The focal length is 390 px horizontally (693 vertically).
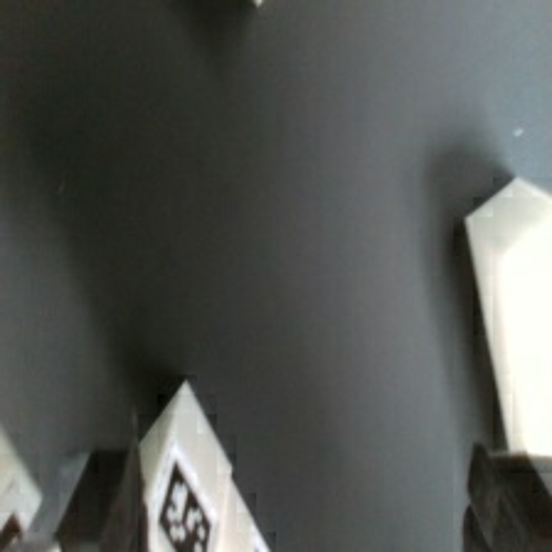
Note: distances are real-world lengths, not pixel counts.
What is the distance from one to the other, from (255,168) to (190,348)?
5.0 cm

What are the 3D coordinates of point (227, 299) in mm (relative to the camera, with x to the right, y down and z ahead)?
(-21, 6, 158)

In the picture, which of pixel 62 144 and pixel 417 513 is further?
pixel 417 513

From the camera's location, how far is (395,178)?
0.149m

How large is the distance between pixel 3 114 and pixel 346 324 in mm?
139

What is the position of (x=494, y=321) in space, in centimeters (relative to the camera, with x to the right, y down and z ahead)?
(8.1, 1.1, 14.8)

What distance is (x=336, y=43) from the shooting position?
141 mm

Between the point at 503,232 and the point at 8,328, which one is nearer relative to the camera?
the point at 503,232

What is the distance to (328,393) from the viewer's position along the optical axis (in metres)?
0.165

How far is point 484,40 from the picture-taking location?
0.461 ft

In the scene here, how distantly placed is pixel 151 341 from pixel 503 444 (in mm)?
152

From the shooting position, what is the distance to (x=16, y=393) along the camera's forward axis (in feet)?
0.543

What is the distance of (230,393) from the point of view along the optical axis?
165mm

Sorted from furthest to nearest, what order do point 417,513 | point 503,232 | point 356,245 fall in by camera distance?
point 417,513 > point 356,245 > point 503,232

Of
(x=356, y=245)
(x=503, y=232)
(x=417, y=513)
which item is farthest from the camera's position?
(x=417, y=513)

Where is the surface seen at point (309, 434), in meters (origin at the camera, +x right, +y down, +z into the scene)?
(0.013, 0.040, 0.168)

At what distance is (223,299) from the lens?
6.22 inches

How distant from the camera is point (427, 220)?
15.2cm

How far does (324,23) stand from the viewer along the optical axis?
0.460ft

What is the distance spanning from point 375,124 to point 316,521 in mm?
101

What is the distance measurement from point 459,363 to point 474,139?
0.170 ft

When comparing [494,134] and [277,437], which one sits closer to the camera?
[494,134]

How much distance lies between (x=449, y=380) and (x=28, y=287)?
0.174 m
